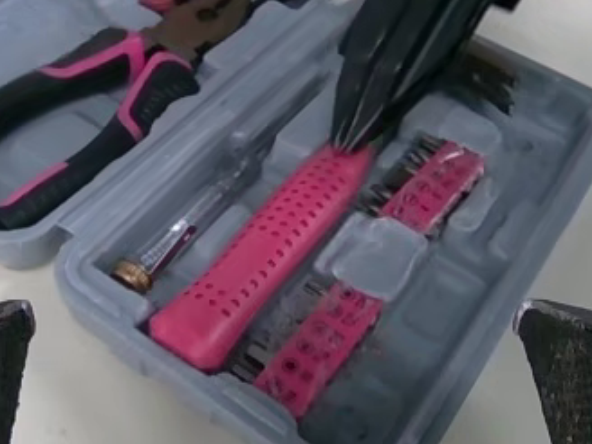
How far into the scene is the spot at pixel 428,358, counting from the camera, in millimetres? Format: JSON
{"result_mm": 230}
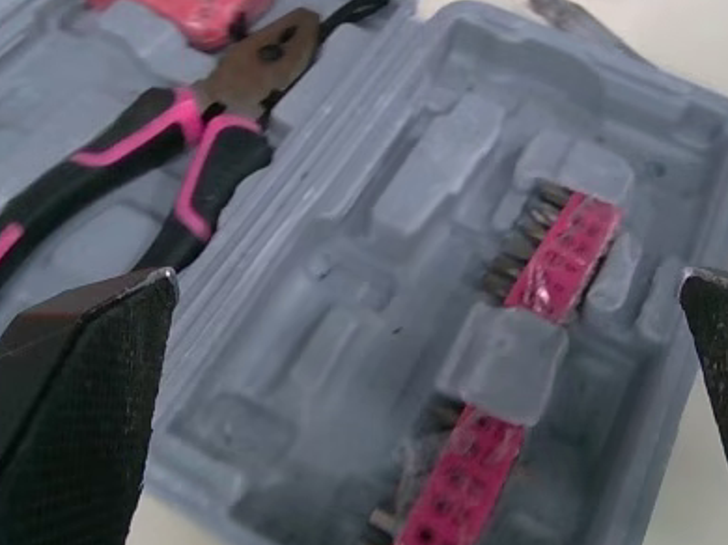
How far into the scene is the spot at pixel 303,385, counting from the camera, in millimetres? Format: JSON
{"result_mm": 202}
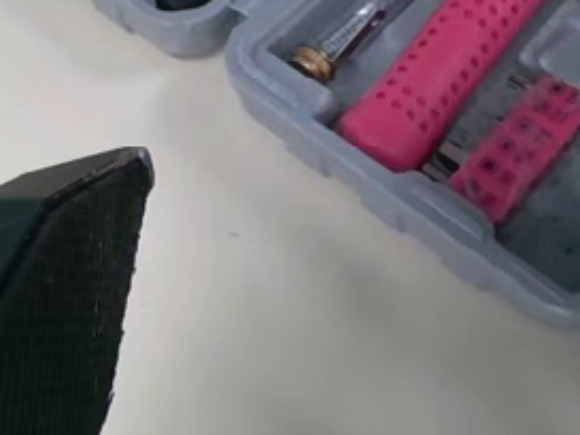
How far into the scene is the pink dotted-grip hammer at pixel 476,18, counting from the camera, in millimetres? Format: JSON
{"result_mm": 230}
